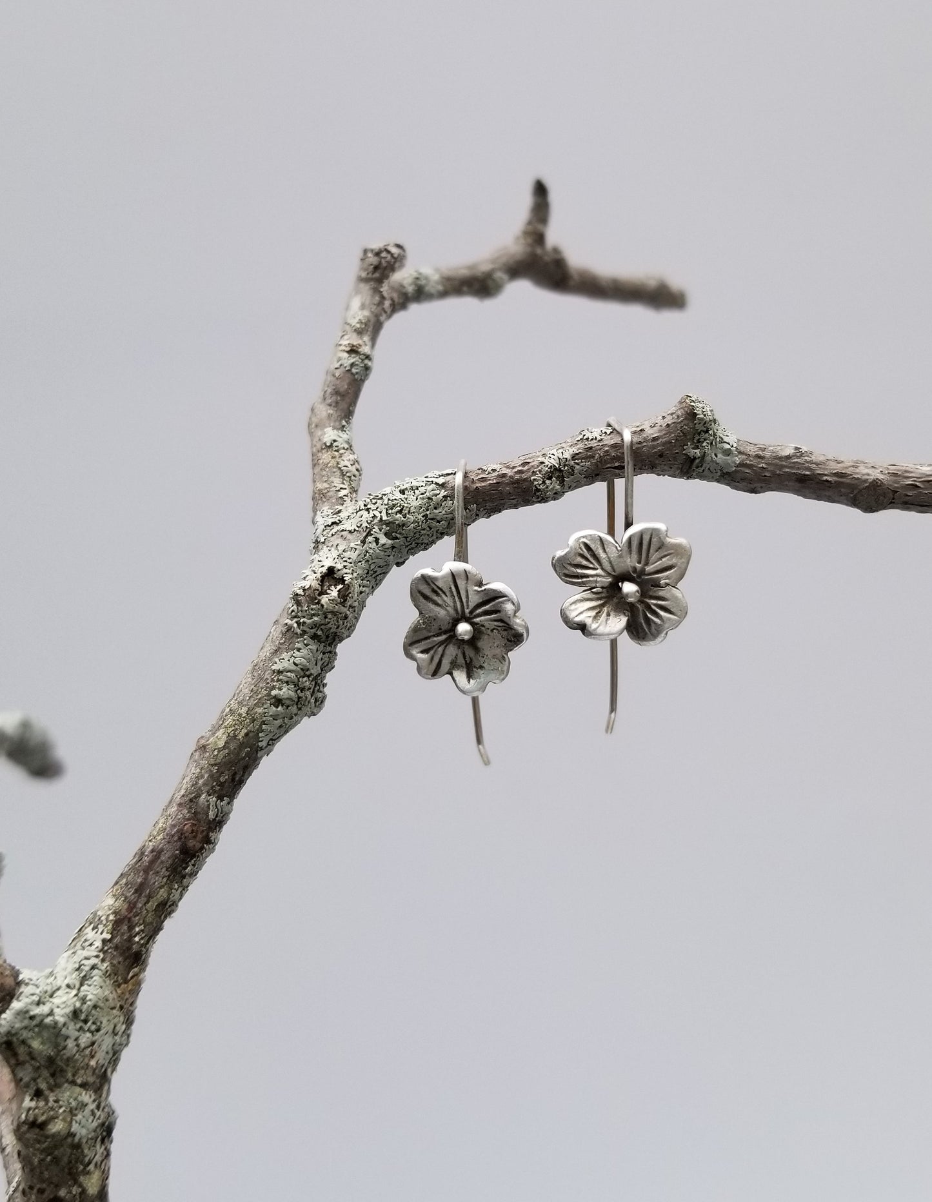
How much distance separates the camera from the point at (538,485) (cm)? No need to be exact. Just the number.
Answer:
17
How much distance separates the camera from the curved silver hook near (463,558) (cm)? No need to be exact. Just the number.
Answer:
17
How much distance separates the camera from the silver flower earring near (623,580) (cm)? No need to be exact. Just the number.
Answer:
17
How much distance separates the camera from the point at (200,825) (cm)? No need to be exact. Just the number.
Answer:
16
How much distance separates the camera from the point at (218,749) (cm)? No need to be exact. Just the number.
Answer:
16
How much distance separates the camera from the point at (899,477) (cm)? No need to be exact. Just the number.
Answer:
18
